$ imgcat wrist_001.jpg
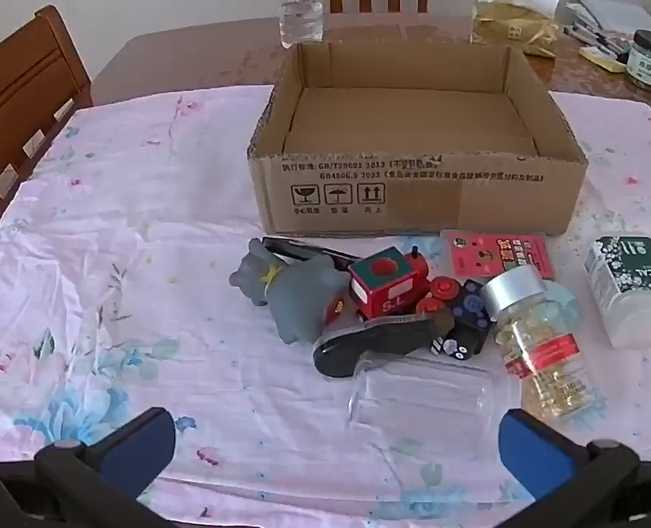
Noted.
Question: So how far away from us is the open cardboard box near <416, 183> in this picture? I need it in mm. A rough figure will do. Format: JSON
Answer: {"answer_mm": 348}

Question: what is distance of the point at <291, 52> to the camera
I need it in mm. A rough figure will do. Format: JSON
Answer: {"answer_mm": 484}

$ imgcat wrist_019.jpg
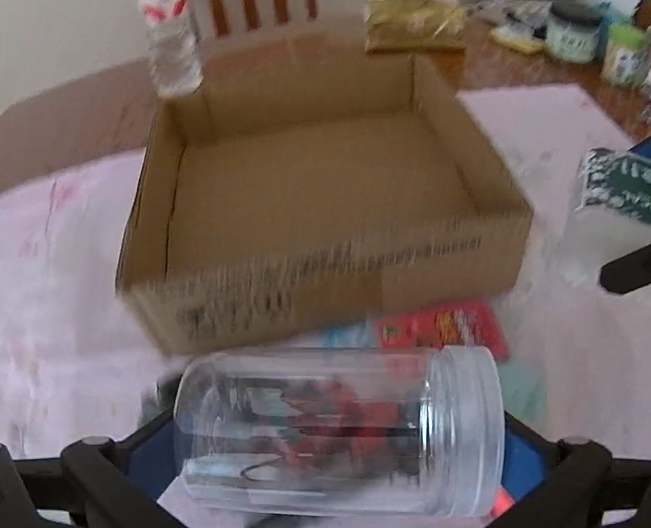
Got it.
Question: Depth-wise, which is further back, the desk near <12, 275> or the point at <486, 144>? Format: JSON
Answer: {"answer": "desk near <12, 275>"}

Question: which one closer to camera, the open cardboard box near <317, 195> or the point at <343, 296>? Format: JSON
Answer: {"answer": "point at <343, 296>"}

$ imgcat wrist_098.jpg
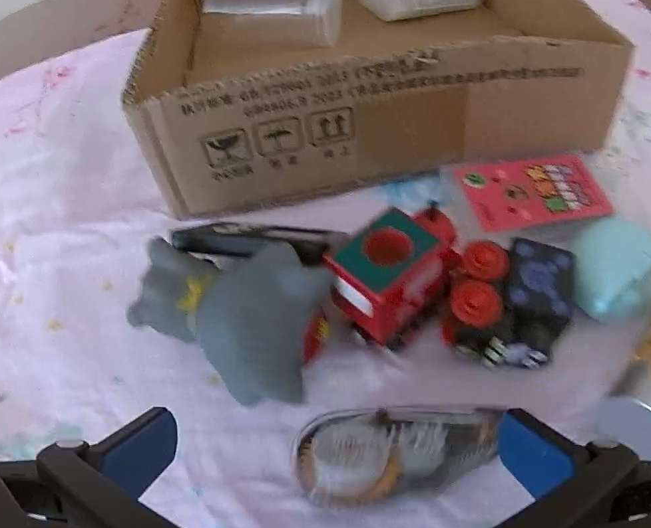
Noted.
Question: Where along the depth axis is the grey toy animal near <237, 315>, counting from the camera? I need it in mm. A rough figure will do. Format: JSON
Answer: {"answer_mm": 169}

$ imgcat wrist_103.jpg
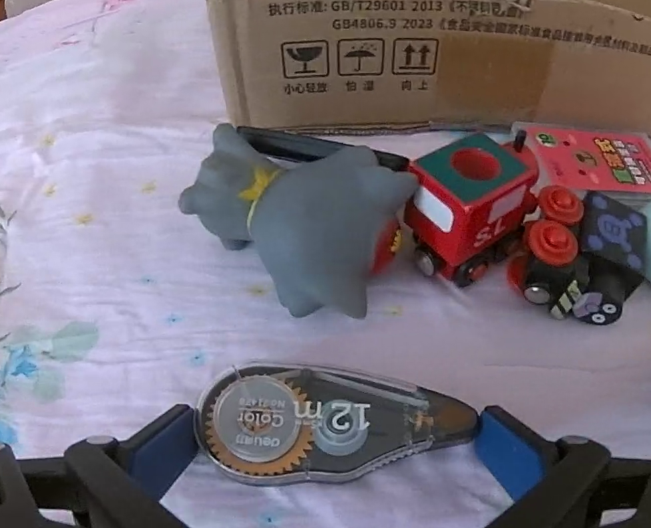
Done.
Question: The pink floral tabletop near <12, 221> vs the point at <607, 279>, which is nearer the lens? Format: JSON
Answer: {"answer": "point at <607, 279>"}

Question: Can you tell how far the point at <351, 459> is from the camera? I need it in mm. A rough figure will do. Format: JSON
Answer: {"answer_mm": 133}

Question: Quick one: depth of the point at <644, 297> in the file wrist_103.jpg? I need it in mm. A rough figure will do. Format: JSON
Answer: {"answer_mm": 177}

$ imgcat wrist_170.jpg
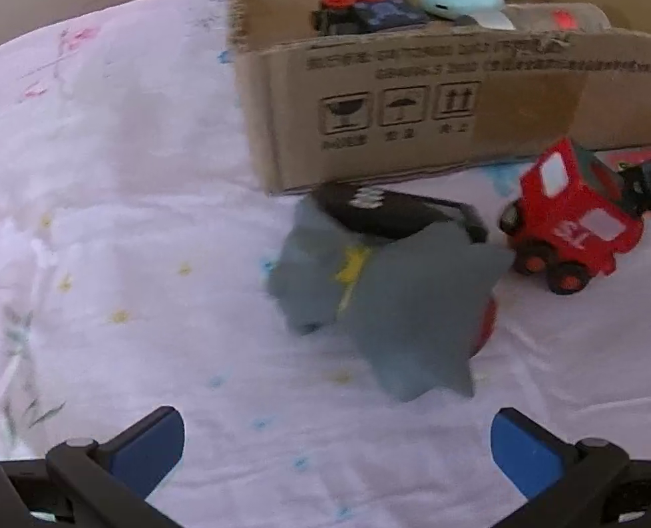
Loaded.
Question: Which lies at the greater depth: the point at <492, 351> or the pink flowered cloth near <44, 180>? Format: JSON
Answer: {"answer": "pink flowered cloth near <44, 180>"}

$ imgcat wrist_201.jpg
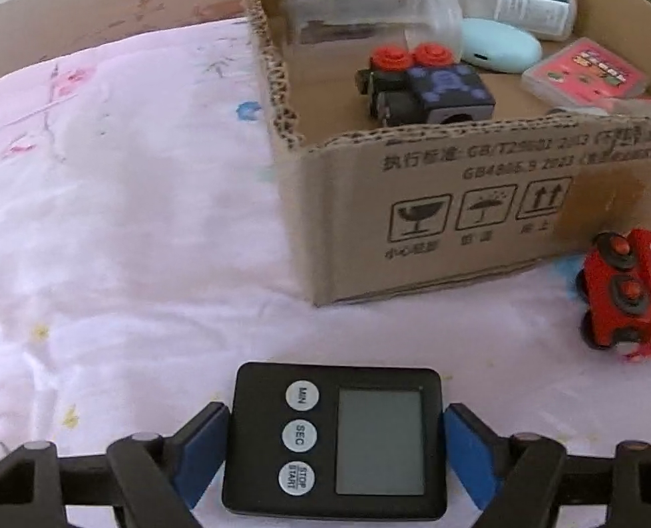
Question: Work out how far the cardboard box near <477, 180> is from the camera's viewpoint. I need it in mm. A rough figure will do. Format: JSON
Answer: {"answer_mm": 145}

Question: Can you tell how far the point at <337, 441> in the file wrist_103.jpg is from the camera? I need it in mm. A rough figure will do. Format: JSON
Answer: {"answer_mm": 134}

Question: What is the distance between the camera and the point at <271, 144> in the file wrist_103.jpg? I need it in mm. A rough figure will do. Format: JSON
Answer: {"answer_mm": 182}

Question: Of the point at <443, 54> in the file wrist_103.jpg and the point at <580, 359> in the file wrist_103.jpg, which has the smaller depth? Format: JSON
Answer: {"answer": "point at <580, 359> in the file wrist_103.jpg"}

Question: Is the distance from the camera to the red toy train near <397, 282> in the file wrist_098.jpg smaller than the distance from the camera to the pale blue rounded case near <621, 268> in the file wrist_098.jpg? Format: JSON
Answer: {"answer": true}

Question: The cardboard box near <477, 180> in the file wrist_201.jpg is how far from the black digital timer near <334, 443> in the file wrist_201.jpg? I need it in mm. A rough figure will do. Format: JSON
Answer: {"answer_mm": 91}

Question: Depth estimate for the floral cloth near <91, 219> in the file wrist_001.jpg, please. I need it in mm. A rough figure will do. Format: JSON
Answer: {"answer_mm": 423}

